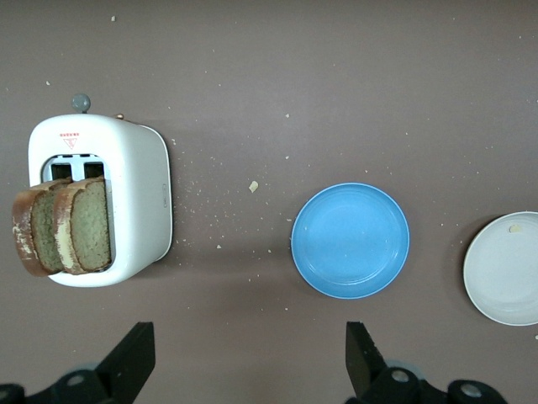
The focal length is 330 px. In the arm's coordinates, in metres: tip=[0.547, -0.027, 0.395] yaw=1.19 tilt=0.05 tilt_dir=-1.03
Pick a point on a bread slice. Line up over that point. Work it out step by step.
Bread slice: at (32, 215)
Spot straight below the gripper: (272, 211)
Gap right in the image ≈ -0.247 m
Gap up in the image ≈ 0.035 m
Image right, in the arm's axes = (cos(yaw), sin(yaw)) = (cos(1.19), sin(1.19)) = (0.372, 0.928)
Image up, in the arm's axes = (-sin(yaw), cos(yaw)) = (-0.928, 0.372)
Move = gap right * image right + gap up * image up = -0.247 * (0.372, 0.928) + 0.035 * (-0.928, 0.372) = (-0.124, -0.216) m
New position = tip + move = (0.547, -0.027) + (-0.124, -0.216) = (0.423, -0.243) m
Distance to move = sqrt((-0.124)^2 + (-0.216)^2) = 0.249 m
Already lined up (within 0.02 m)? 0.249 >= 0.02, so no
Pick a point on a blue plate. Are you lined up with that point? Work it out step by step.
Blue plate: at (350, 235)
Spot straight below the gripper: (272, 211)
Gap right in the image ≈ 0.133 m
Gap up in the image ≈ -0.042 m
Image right, in the arm's axes = (cos(yaw), sin(yaw)) = (cos(1.19), sin(1.19)) = (0.372, 0.928)
Image up, in the arm's axes = (-sin(yaw), cos(yaw)) = (-0.928, 0.372)
Move = gap right * image right + gap up * image up = 0.133 * (0.372, 0.928) + (-0.042) * (-0.928, 0.372) = (0.088, 0.108) m
New position = tip + move = (0.547, -0.027) + (0.088, 0.108) = (0.635, 0.081) m
Distance to move = sqrt(0.088^2 + 0.108^2) = 0.139 m
Lined up (within 0.02 m)? 0.139 >= 0.02, so no
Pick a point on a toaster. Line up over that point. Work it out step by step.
Toaster: at (79, 146)
Spot straight below the gripper: (272, 211)
Gap right in the image ≈ -0.233 m
Gap up in the image ≈ 0.108 m
Image right, in the arm's axes = (cos(yaw), sin(yaw)) = (cos(1.19), sin(1.19)) = (0.372, 0.928)
Image up, in the arm's axes = (-sin(yaw), cos(yaw)) = (-0.928, 0.372)
Move = gap right * image right + gap up * image up = -0.233 * (0.372, 0.928) + 0.108 * (-0.928, 0.372) = (-0.187, -0.176) m
New position = tip + move = (0.547, -0.027) + (-0.187, -0.176) = (0.360, -0.203) m
Distance to move = sqrt((-0.187)^2 + (-0.176)^2) = 0.257 m
Already lined up (within 0.02 m)? 0.257 >= 0.02, so no
